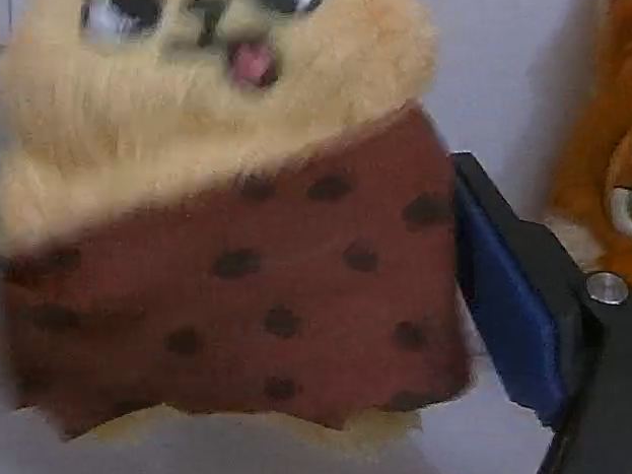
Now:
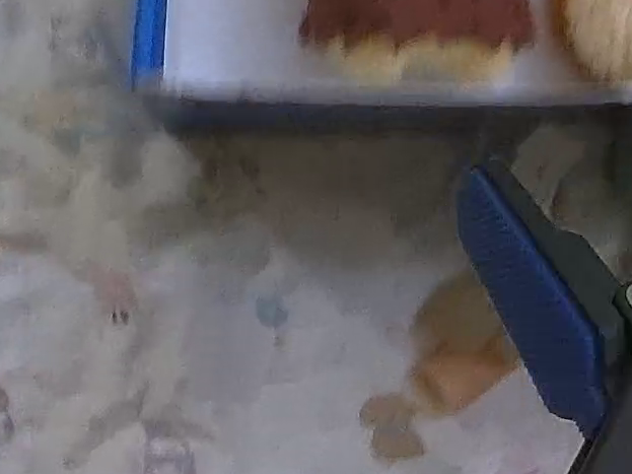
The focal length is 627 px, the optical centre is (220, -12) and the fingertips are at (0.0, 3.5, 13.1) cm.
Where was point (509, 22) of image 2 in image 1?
[387, 368]
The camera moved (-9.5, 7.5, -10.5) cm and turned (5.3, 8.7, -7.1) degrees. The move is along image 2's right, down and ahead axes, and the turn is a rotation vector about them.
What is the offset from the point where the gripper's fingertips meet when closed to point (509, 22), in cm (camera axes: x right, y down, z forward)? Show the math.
Match in image 1: (387, 368)
Lens distortion: large, but it mostly cancels out here
Without the rotation = (387, 368) rotated by (-5.3, -8.7, 7.1) degrees = (243, 455)
Disparity in y = 455 - 22 = 433 px
Pixels from centre = 455 - (-12) = 467 px
Depth = (focal length * move down - pixels from centre * move ahead) / disparity = (627 * 7.5 - 467 * (-10.5)) / 433 = (4702.5 - (-4903.5)) / 433 = 9606 / 433 = 22.2 cm
Right of the camera: about 11.1 cm
Down from the camera: about 1.3 cm
From the fingertips = (right, down, depth) - fingertips = (11.1, 1.3, 22.2) - (0.0, 3.5, 13.1) = (11.1, -2.2, 9.1) cm
Is that point where the fingertips would close? no
